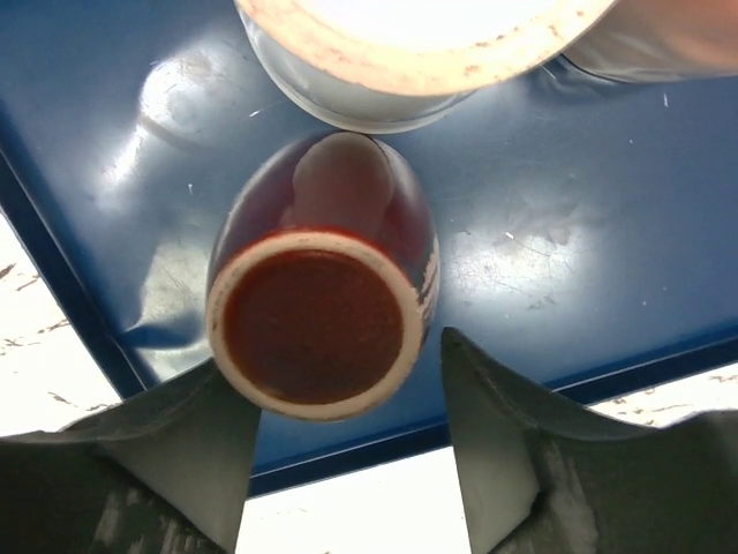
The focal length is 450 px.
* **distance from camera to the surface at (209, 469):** 91 mm
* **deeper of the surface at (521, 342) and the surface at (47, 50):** the surface at (521, 342)
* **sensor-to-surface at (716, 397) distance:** 197 mm
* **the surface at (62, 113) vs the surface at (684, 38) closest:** the surface at (684, 38)
